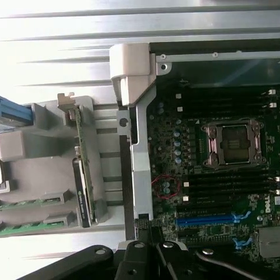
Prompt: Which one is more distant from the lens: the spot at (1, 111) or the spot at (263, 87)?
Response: The spot at (263, 87)

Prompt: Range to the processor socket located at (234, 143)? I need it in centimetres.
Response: 36.4 centimeters

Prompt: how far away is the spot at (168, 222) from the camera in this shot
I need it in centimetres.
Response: 35.8 centimeters

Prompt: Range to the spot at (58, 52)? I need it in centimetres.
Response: 38.2 centimeters

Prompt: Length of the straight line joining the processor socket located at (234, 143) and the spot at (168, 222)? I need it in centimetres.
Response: 16.2 centimeters

